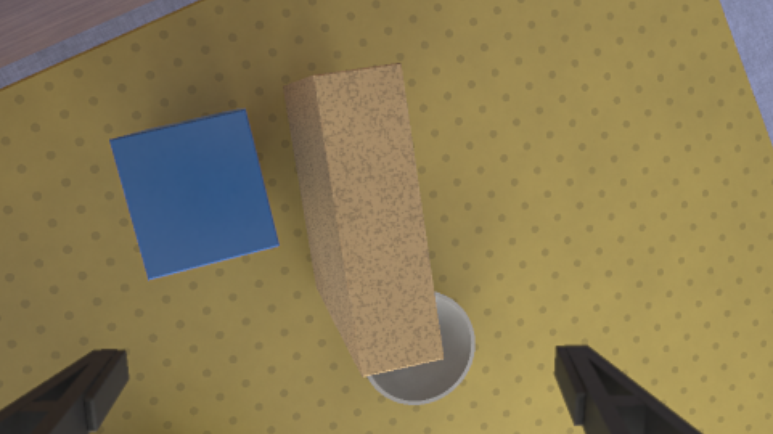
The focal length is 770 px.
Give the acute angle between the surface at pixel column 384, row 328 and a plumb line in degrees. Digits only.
90
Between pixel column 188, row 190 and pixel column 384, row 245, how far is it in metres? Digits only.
0.09
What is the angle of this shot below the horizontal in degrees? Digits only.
76
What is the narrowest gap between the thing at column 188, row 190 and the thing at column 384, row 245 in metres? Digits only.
0.03
